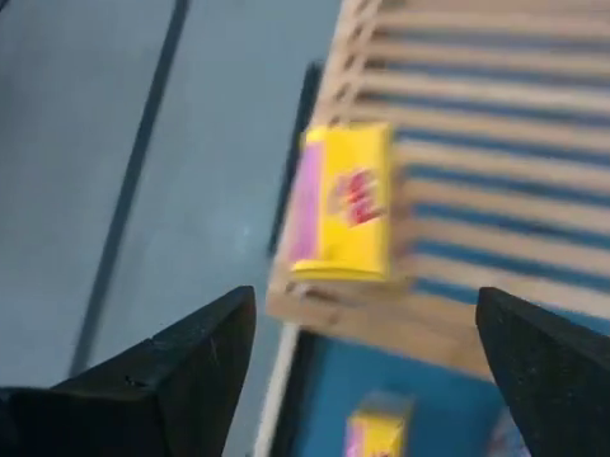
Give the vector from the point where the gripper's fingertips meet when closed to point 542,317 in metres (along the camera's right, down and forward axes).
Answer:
(0.032, -0.002, -0.027)

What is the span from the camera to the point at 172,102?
166.1 cm

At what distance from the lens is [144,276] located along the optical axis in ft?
5.113

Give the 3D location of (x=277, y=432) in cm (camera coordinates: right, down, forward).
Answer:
(-2.9, 22.4, 45.0)

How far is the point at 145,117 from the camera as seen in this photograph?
1691 millimetres

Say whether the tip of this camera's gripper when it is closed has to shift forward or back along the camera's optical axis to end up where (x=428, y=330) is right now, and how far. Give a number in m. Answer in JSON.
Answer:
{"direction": "forward", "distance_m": 0.163}

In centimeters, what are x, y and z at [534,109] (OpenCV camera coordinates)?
(16.0, -8.3, 27.8)

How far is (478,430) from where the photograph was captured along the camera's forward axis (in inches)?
15.69

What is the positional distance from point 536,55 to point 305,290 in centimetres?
23.9

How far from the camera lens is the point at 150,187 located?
162.1 centimetres

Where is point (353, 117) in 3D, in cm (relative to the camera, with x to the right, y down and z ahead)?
(3.8, -8.6, 32.0)

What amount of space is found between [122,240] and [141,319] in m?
0.317

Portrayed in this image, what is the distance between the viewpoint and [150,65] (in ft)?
5.681

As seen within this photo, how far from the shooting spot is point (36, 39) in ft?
6.505

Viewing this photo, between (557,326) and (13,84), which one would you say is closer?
(557,326)

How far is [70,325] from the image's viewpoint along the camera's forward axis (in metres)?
1.628

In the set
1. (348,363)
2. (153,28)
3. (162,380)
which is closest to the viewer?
(162,380)

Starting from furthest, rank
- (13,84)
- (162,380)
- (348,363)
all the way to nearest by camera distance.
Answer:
(13,84), (348,363), (162,380)

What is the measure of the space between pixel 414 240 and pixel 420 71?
0.444ft

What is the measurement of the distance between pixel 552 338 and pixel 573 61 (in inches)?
11.11

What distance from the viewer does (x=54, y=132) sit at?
1.837 metres

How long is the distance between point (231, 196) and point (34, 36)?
53.27 inches

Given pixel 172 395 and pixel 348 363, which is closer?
pixel 172 395

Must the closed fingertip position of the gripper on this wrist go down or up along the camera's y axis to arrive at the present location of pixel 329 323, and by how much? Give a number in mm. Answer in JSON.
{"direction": "down", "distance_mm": 48}

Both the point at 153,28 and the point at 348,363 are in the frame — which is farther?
the point at 153,28

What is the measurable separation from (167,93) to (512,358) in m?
1.789

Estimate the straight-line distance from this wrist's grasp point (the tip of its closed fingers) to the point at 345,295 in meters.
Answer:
0.191
